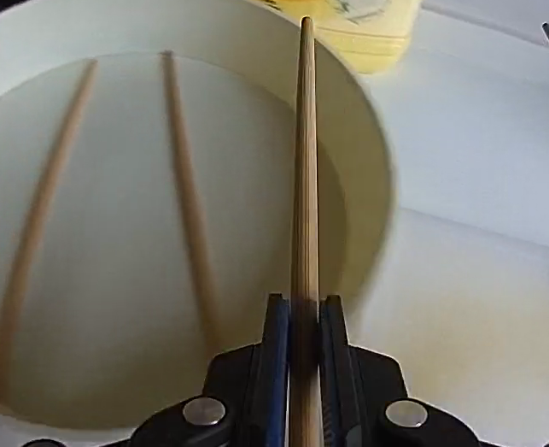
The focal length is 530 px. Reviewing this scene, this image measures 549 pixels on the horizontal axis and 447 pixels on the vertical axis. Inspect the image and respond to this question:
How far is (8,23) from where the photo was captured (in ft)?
0.975

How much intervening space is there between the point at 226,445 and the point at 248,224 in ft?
0.723

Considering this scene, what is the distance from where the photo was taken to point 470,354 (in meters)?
0.276

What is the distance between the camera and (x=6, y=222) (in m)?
0.275

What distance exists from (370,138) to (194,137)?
11.2 centimetres

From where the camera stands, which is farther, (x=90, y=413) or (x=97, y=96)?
(x=97, y=96)

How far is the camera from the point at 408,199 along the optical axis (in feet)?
1.135

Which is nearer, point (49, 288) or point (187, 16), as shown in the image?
point (49, 288)

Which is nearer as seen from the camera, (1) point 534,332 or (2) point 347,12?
(1) point 534,332

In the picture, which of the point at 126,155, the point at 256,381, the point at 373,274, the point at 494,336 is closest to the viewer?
the point at 256,381

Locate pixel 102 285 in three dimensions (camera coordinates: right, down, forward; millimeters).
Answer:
(-90, 34, 263)

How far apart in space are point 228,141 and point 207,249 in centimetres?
7.9

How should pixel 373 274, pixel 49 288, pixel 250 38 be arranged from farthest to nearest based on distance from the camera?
pixel 250 38, pixel 49 288, pixel 373 274

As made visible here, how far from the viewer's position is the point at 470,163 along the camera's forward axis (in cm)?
37.2

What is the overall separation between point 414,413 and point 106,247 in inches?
8.99

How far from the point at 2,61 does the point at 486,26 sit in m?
0.401

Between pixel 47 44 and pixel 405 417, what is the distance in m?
0.347

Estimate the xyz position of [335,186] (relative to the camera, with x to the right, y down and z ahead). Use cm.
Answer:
(3.7, -2.2, 31.8)

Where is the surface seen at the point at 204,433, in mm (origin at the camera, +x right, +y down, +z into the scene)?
(-11, 33, 76)

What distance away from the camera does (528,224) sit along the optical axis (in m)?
0.345

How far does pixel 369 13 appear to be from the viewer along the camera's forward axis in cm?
35.6

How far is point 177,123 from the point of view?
32.6 centimetres

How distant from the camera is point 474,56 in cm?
44.3
